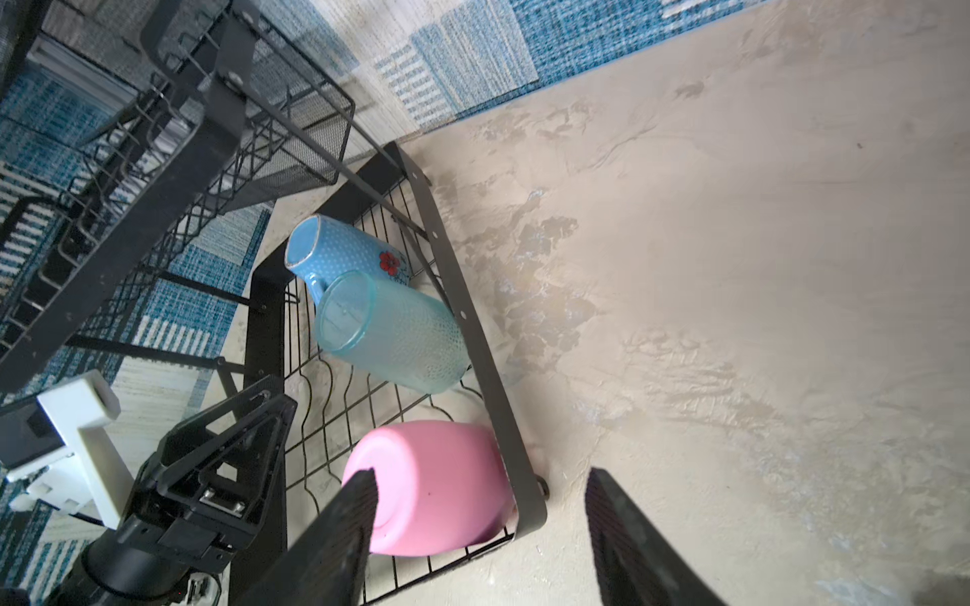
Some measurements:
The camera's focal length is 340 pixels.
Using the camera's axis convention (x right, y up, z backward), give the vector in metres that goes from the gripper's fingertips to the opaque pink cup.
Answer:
-0.019, -0.057, -0.099
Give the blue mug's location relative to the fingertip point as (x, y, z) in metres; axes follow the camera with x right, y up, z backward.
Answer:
-0.141, 0.095, -0.223
